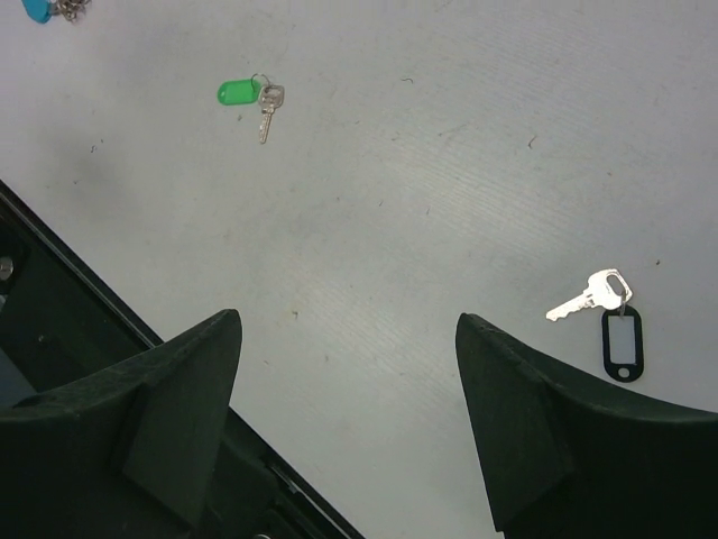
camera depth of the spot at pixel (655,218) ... 0.275 m.
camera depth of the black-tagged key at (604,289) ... 0.284 m.
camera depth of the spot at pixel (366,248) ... 0.351 m.
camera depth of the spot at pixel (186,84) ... 0.437 m.
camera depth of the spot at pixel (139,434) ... 0.079 m.
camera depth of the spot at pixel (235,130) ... 0.410 m.
